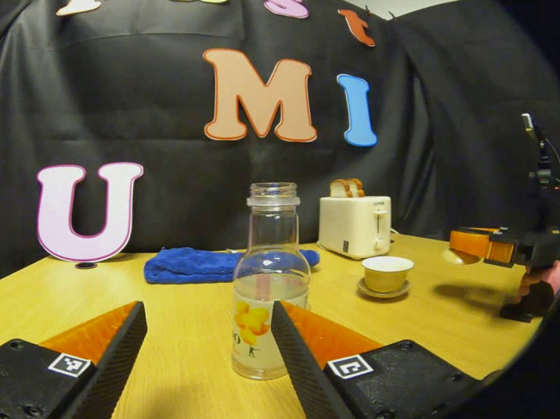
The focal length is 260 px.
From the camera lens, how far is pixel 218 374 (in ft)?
0.63

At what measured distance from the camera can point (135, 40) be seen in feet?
1.67

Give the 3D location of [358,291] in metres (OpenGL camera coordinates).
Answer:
(0.146, -0.164, -0.413)

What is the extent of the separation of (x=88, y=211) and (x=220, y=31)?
77.3 cm

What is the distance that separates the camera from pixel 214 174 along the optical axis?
2.268 ft

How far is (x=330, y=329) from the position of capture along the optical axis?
0.12 meters

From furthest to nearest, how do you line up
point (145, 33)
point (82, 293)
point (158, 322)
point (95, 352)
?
point (145, 33) > point (82, 293) > point (158, 322) > point (95, 352)

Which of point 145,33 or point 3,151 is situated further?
point 145,33

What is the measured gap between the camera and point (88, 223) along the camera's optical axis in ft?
1.84

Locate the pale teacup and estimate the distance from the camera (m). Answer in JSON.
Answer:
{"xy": [387, 273], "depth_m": 0.360}

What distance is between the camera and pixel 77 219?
543 millimetres

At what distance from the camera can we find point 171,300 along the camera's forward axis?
0.36 metres

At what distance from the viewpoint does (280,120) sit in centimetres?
72.2

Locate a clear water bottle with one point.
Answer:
(269, 286)

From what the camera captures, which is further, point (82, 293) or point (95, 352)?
point (82, 293)

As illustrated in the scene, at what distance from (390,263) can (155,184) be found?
619 millimetres

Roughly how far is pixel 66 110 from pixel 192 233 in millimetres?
585

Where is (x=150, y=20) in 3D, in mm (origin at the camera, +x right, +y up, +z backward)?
(-361, 702, -509)

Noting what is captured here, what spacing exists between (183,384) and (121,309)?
13.1 cm
